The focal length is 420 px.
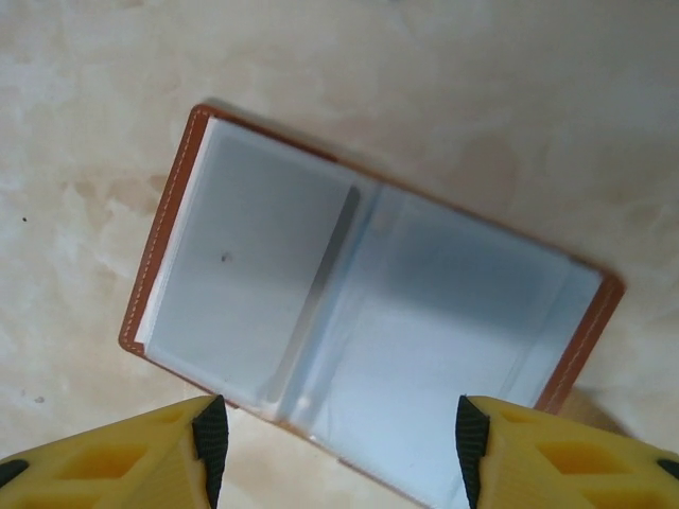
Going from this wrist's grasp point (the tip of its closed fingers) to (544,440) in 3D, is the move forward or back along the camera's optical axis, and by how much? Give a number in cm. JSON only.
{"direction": "back", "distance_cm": 2.4}

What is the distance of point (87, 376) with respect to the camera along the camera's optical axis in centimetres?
18.5

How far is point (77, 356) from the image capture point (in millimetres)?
185

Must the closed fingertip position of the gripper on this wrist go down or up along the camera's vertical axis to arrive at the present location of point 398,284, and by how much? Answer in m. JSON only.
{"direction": "up", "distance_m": 0.027}

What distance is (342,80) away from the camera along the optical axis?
0.145 m

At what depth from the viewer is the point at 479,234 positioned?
13.2 cm

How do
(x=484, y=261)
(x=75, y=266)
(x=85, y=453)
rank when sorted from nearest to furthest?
(x=85, y=453), (x=484, y=261), (x=75, y=266)

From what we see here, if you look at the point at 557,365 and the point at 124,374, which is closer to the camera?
the point at 557,365

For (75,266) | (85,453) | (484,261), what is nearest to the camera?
(85,453)

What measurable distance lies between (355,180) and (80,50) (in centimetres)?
12.7

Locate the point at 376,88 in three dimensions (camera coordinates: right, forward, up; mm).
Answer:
(12, 142, 58)

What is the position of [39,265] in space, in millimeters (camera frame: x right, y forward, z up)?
(-133, 183, -3)

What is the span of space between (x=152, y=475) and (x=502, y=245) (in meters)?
0.111

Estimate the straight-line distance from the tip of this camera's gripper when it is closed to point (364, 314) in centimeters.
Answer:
5.2

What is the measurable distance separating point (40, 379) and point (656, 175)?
25.7 centimetres

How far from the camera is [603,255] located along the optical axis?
13.3cm

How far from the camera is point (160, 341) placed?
0.162 m

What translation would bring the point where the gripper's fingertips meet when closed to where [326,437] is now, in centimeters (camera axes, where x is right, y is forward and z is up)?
(-0.6, 5.8, -3.0)

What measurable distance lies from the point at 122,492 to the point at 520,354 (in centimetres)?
11.6

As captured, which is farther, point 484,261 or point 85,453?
point 484,261

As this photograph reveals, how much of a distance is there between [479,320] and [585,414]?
0.050m

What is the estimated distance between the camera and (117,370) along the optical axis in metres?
0.181

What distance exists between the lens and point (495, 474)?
2.82 inches

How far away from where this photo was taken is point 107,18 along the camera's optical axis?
16.2 centimetres

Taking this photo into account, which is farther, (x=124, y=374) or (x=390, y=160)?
(x=124, y=374)

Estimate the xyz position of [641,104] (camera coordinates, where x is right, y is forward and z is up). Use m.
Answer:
(0.092, 0.126, 0.047)

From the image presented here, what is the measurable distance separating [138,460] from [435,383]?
0.323 ft
